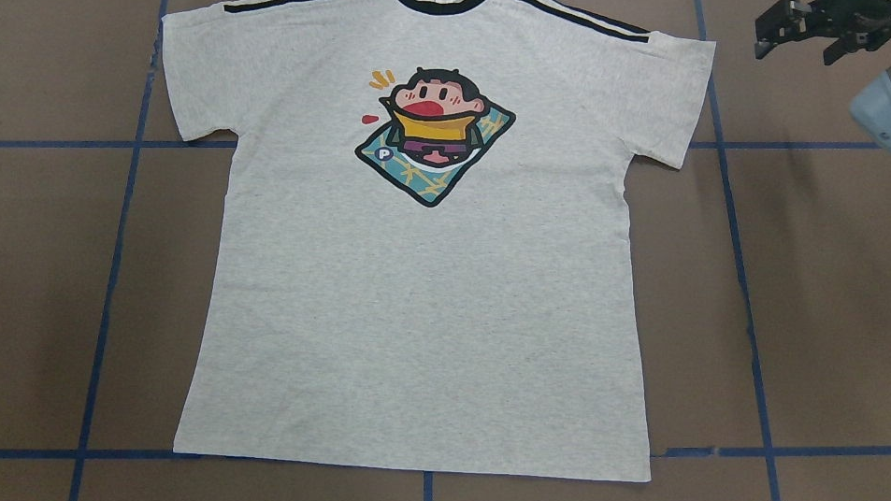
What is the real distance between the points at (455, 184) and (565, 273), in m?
0.18
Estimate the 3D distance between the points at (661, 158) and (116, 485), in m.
0.78
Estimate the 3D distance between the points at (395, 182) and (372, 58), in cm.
19.9
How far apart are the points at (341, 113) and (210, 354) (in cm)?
36.1
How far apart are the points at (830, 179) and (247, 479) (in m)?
0.84
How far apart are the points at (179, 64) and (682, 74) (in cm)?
72.1
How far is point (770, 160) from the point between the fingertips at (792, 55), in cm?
14.3
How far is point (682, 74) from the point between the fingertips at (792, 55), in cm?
15.0
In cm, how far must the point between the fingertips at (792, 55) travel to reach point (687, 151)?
17.1
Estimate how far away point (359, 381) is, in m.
0.79
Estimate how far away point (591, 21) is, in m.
0.97
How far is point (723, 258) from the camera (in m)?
0.85
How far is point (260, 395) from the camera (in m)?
0.77
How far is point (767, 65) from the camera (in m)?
0.95
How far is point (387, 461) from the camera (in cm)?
75.2
